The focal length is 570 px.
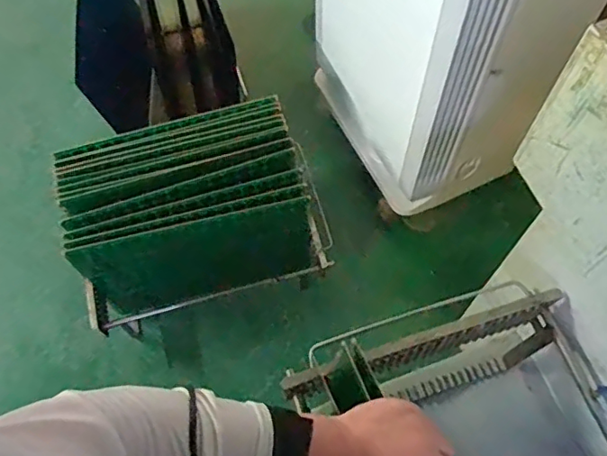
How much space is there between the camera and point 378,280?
1799 millimetres

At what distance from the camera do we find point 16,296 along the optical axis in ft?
5.36

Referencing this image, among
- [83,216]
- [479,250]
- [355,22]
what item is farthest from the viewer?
[479,250]

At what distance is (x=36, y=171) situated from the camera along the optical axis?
179.2cm

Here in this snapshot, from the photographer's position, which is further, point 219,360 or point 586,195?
point 219,360

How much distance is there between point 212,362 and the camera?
5.318 feet

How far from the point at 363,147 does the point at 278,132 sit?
1.366ft

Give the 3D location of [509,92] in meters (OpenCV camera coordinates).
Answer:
(0.476, -0.314, 1.330)

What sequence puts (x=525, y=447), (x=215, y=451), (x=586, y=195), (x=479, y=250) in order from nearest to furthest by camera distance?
1. (x=215, y=451)
2. (x=586, y=195)
3. (x=525, y=447)
4. (x=479, y=250)

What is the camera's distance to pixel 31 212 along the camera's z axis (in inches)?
68.32

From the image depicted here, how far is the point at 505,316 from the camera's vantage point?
83.0 cm

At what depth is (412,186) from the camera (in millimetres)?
1494

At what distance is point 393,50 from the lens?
157.0 centimetres

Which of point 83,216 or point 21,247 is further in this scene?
point 21,247

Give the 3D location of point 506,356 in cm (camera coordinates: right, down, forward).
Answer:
(34.7, 22.0, 98.2)

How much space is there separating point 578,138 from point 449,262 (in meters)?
1.12

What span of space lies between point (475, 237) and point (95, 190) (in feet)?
3.64

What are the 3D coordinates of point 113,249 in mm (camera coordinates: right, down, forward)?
(-478, 53, 1414)

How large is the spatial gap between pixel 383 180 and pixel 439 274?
0.35 meters

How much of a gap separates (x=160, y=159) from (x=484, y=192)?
961 mm

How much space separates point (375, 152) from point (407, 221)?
242 mm

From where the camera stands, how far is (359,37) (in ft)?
5.16

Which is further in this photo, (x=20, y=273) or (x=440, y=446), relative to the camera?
(x=20, y=273)
